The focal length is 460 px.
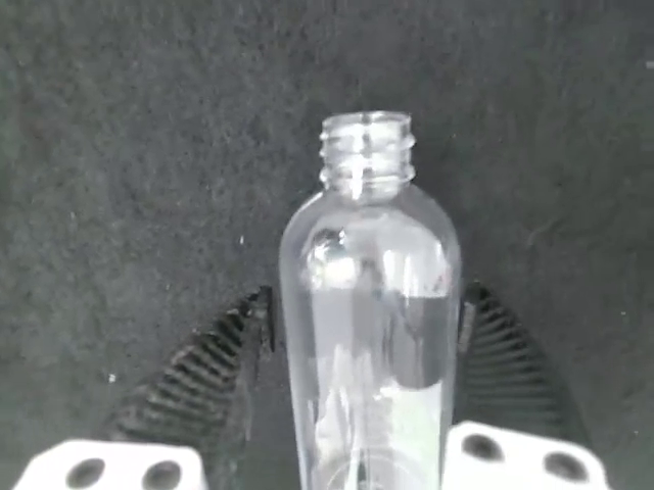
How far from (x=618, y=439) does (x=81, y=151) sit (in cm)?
18.3

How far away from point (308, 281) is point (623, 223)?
8.6 centimetres

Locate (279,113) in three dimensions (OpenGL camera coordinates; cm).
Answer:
(-1.0, 3.1, -11.4)

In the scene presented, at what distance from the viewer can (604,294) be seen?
0.132m

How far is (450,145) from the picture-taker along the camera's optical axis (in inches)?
4.59

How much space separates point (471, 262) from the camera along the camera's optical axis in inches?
5.04

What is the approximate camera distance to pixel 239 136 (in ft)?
0.378

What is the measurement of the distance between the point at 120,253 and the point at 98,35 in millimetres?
54

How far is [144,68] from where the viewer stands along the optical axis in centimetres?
11.0

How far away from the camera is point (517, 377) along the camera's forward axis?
0.302 feet

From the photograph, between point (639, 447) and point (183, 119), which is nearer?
point (183, 119)

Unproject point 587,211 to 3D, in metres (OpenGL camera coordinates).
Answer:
(0.070, 0.008, -0.123)

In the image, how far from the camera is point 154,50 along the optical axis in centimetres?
10.8

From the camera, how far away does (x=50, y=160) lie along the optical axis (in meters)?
0.117

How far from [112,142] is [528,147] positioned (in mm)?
104

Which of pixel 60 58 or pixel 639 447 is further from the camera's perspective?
pixel 639 447
